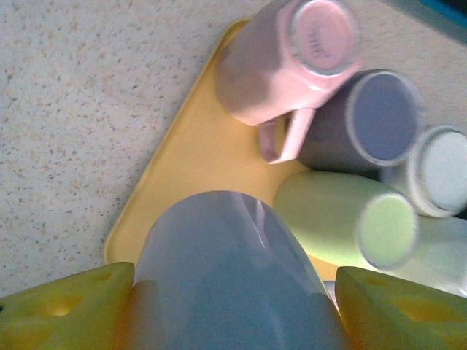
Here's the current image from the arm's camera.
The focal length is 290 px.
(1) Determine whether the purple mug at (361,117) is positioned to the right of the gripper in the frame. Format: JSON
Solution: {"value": true}
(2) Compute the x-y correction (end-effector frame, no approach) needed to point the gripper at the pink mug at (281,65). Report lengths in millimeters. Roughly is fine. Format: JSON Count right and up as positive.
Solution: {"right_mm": 25, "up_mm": 54}
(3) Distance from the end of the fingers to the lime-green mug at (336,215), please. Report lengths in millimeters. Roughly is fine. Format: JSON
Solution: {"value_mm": 135}
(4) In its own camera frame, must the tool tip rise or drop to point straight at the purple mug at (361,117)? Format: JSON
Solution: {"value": "up"}
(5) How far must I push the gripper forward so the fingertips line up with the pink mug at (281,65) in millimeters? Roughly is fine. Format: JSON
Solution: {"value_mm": 111}
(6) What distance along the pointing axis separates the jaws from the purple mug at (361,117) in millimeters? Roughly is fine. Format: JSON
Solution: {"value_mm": 140}
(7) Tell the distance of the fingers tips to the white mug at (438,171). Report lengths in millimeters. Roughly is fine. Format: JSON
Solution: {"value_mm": 230}
